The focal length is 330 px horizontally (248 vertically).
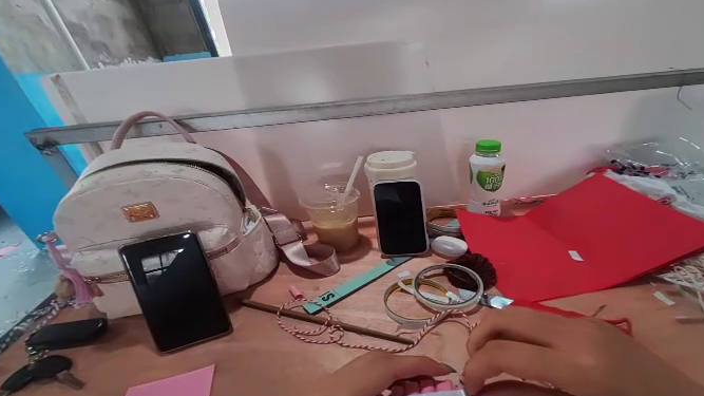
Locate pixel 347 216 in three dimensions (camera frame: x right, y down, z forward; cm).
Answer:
(-0.6, 3.7, 53.7)

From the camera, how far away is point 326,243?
1.797ft

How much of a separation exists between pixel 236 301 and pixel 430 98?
19.05 inches

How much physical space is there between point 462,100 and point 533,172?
0.993 ft

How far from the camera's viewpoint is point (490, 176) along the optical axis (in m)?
0.548

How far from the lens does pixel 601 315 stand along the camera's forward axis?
38.0cm

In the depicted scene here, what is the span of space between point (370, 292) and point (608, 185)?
19.10 inches

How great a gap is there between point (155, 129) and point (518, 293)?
598mm

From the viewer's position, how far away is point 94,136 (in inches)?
21.03

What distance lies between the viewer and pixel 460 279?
446mm

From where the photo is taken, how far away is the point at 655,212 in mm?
494

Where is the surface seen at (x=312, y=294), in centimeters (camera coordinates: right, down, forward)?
(-5.0, 16.9, 47.2)

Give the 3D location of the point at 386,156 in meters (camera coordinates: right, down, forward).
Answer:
(0.054, -0.085, 0.503)

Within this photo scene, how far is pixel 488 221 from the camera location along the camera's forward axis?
564 millimetres

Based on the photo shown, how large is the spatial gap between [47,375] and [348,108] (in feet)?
1.807

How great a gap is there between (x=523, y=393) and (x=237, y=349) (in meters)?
0.309

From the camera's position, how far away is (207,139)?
597mm

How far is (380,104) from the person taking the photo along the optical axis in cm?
51.7
